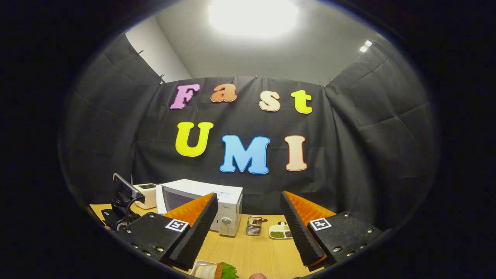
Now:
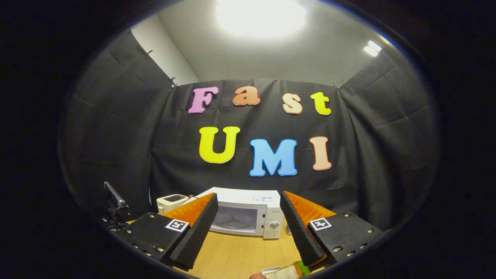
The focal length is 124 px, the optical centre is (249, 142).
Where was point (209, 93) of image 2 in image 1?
[191, 90]
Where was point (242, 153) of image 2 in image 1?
[214, 148]
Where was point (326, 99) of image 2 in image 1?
[308, 97]
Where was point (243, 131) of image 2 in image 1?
[217, 127]
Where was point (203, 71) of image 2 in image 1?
[195, 69]
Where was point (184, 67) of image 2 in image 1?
[177, 64]
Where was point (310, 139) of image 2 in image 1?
[286, 138]
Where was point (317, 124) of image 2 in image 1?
[295, 123]
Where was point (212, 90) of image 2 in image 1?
[193, 87]
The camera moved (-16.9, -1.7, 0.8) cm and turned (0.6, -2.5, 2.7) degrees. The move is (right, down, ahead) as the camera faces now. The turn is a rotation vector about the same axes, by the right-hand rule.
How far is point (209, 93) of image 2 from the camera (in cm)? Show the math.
Match in image 1: (191, 90)
Lens distortion: too large to triangulate
Estimated depth ≈ 102.9 cm
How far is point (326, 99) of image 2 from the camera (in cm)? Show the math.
Match in image 1: (308, 97)
Lens distortion: too large to triangulate
Estimated depth ≈ 96.4 cm
